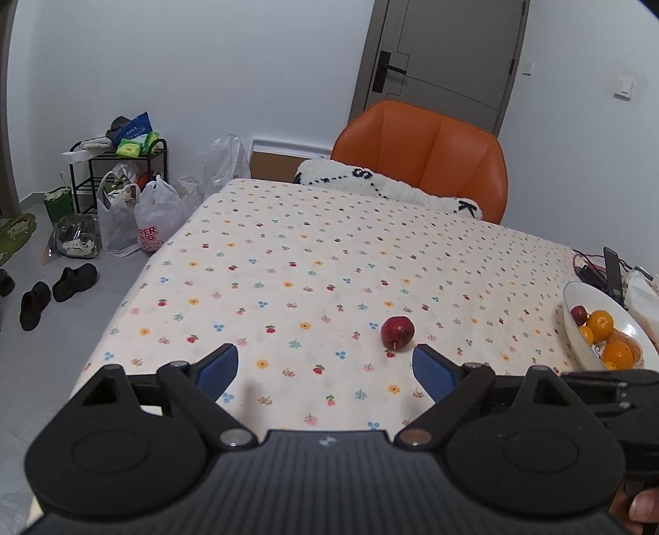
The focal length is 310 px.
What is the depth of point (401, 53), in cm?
123.0
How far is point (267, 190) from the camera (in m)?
0.417
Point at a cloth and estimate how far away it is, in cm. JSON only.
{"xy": [330, 255], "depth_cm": 30.9}
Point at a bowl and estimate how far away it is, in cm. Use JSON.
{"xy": [573, 325], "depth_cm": 22.3}
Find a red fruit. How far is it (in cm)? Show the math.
Location: (396, 331)
Endpoints: (383, 346), (409, 319)
Size in pixels = √((409 − 383)² + (346 − 319)²) = 37 px
True size ≈ 2.7 cm
Distance = focal length × true size / size in pixels = 310 × 2.7 / 37 = 22.6 cm
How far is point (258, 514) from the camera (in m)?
0.038
